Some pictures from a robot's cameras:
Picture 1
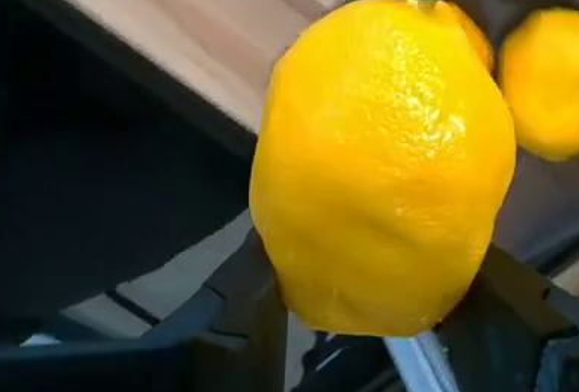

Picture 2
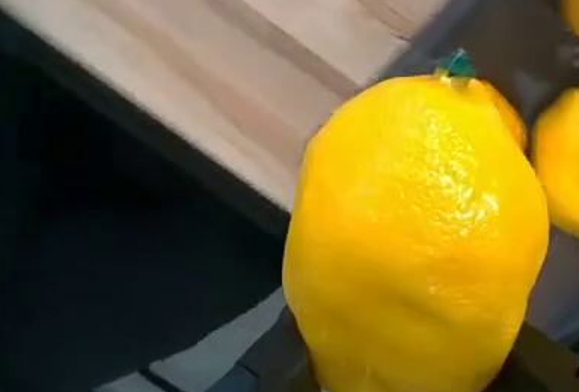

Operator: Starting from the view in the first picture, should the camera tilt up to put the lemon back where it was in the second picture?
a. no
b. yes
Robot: b
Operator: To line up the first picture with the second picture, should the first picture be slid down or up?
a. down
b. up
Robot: a
